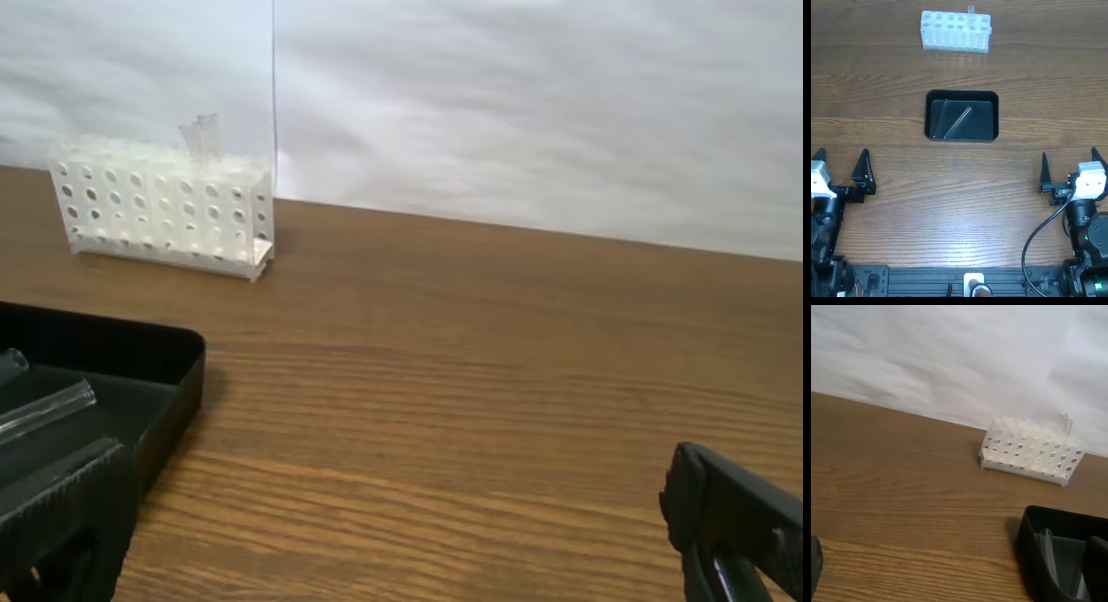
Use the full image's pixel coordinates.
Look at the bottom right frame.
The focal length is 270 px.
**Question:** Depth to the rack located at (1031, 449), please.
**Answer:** 0.501 m

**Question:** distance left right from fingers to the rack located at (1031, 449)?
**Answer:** right 0.129 m

